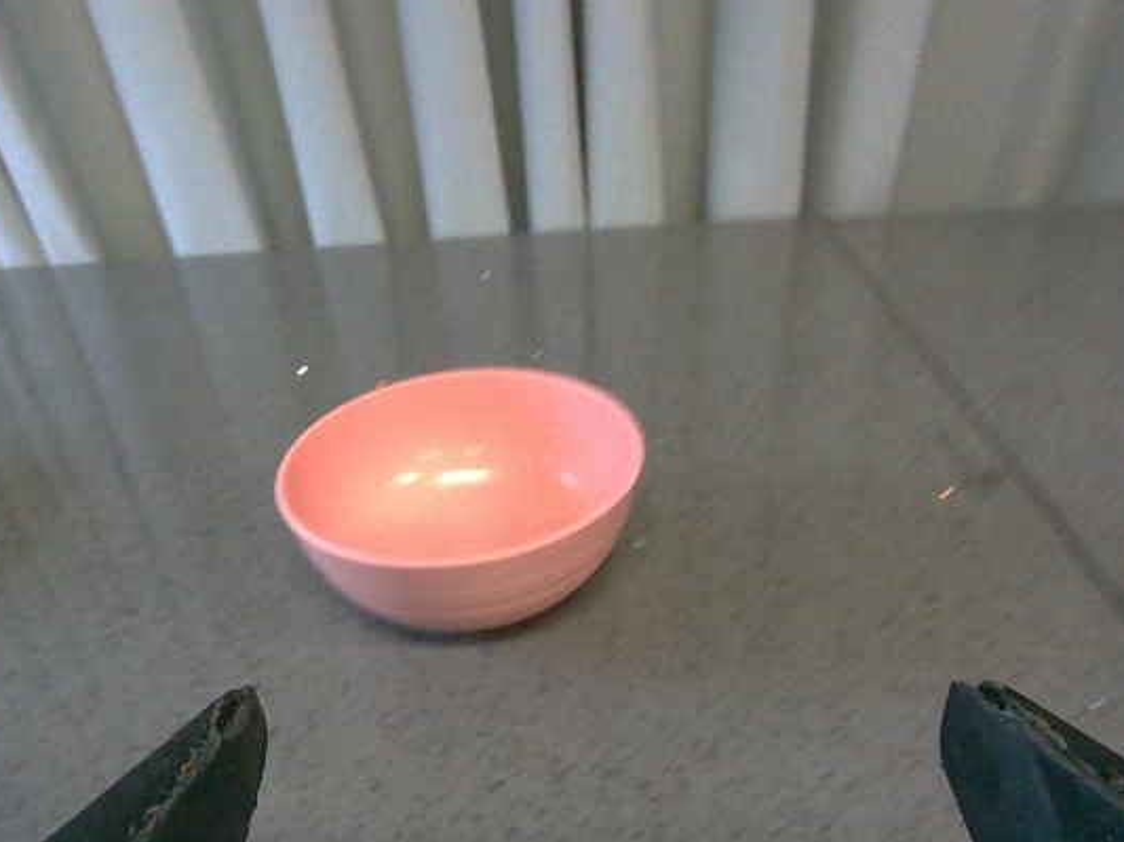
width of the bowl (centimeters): 12.5
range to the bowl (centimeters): 38.0
